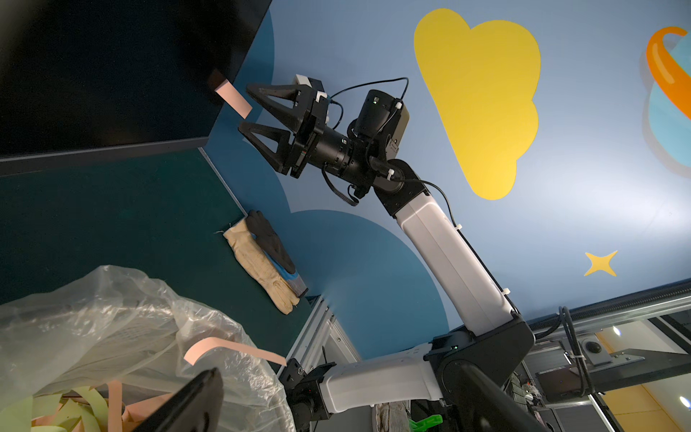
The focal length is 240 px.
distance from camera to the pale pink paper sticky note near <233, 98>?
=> 30.4 cm.
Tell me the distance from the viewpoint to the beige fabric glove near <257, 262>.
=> 58.5 cm.
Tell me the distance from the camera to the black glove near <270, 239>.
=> 62.1 cm.
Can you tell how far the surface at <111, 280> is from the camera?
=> 14.8 cm.
